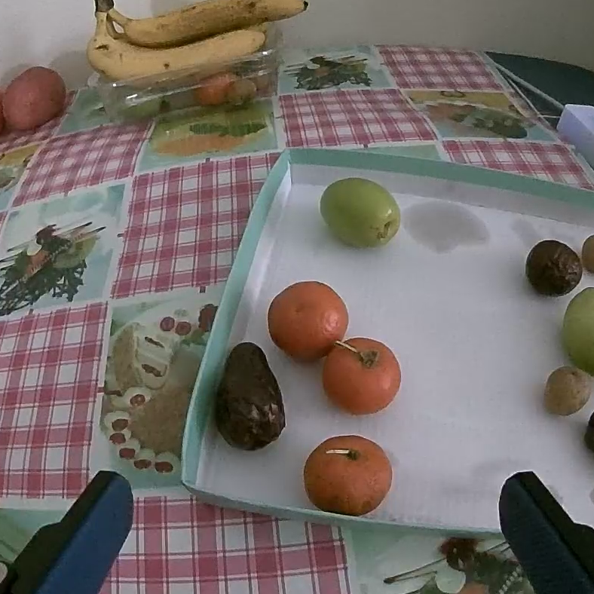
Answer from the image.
Q1. To put the dark round fruit at pixel <553, 267> dead centre, is aiming the camera a bit more to the right the correct fix?
A1. yes

Q2. Is a small rightward camera yaw a good way to centre the dark round fruit at pixel <553, 267>?
A2. yes

